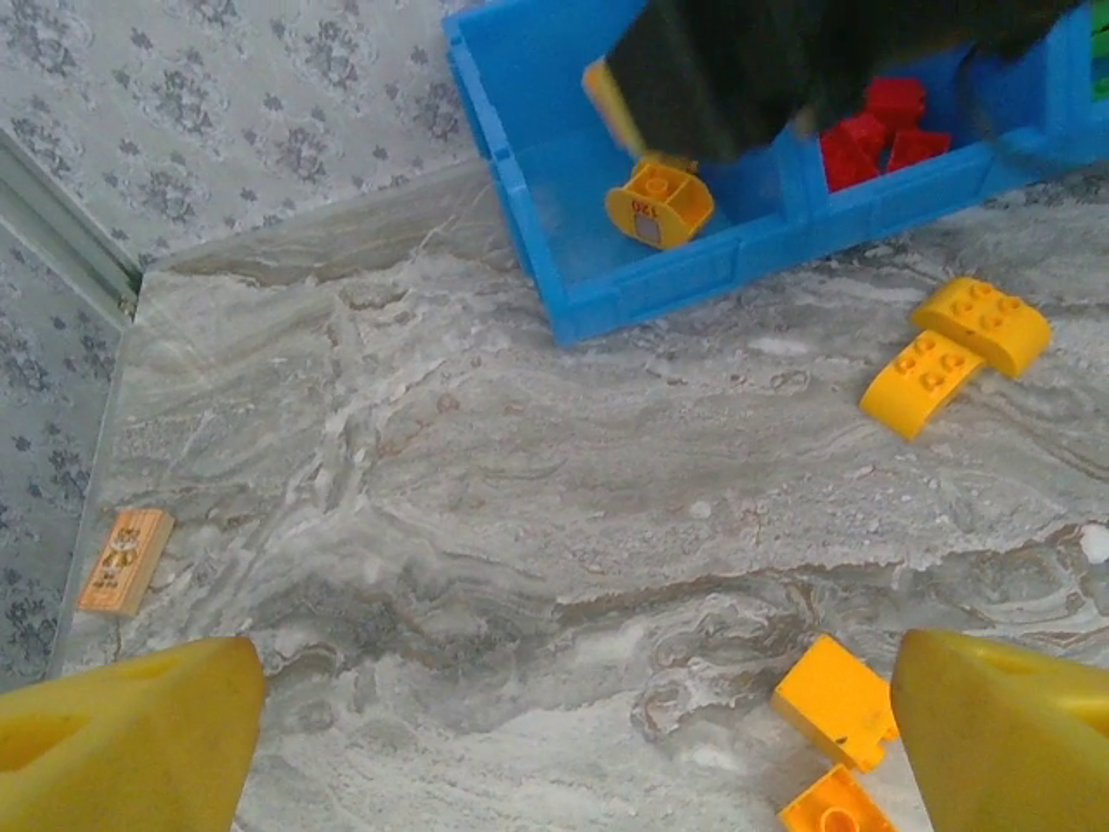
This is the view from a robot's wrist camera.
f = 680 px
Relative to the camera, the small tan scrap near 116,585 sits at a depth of 375 millimetres.
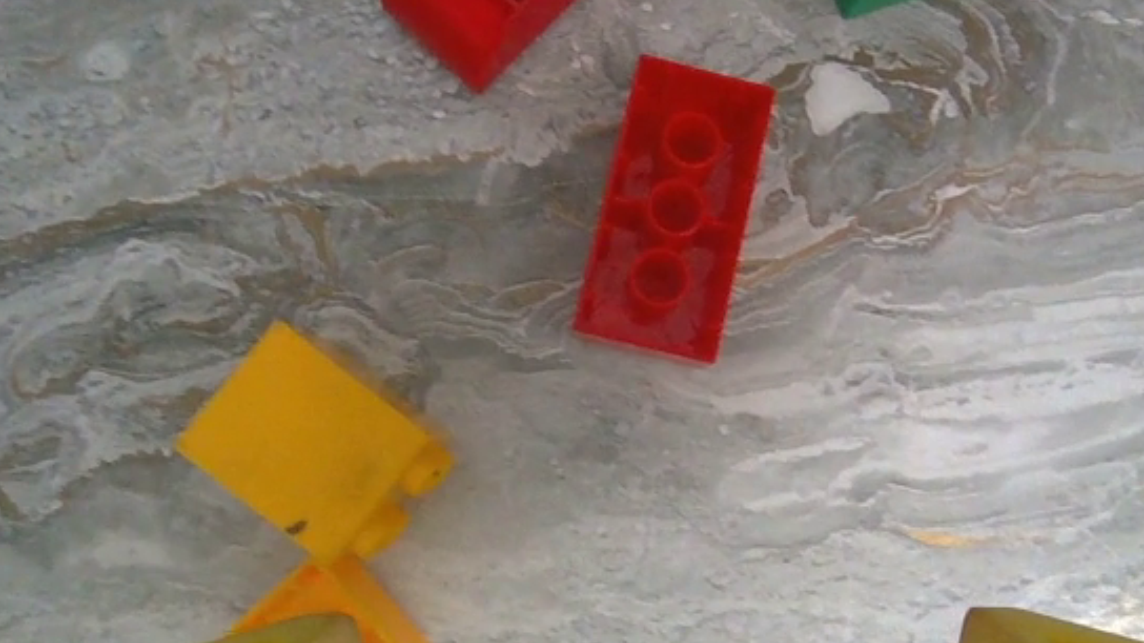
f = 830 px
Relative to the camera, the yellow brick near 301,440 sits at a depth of 161 millimetres.
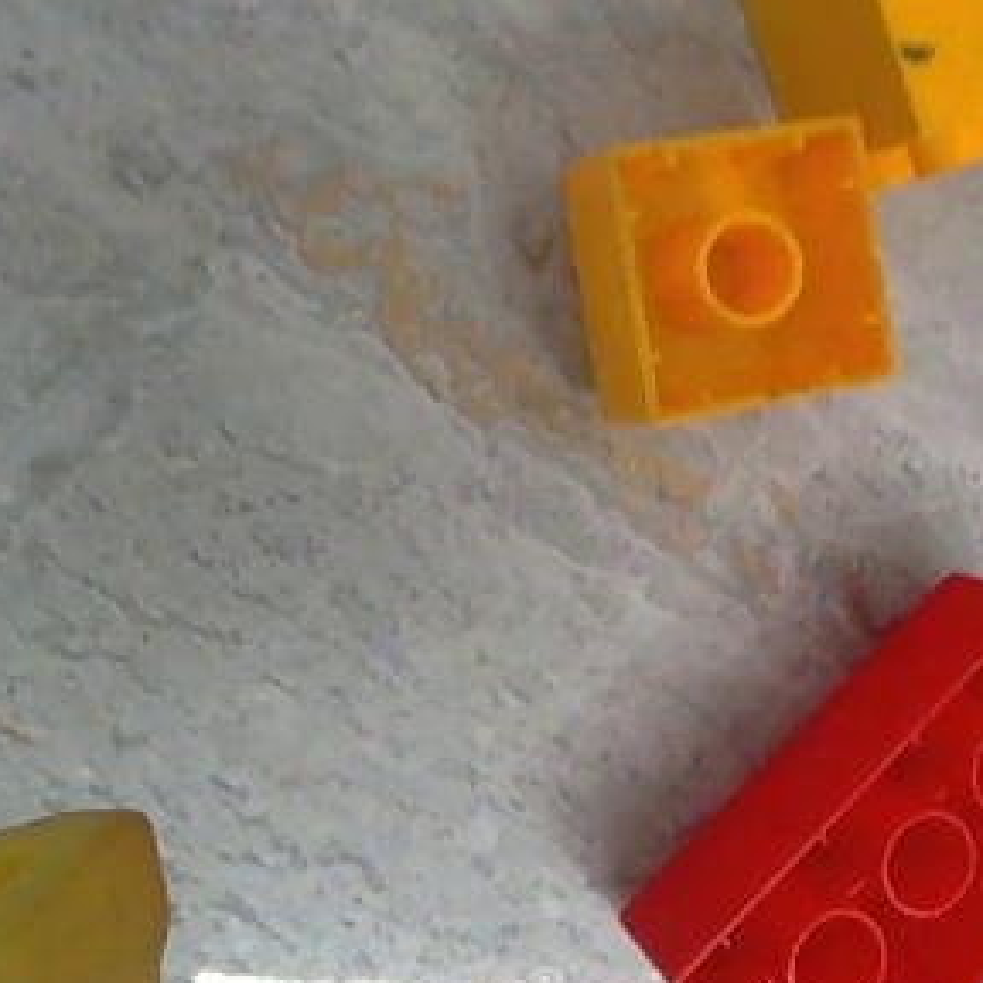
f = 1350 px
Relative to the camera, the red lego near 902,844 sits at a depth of 163 millimetres.
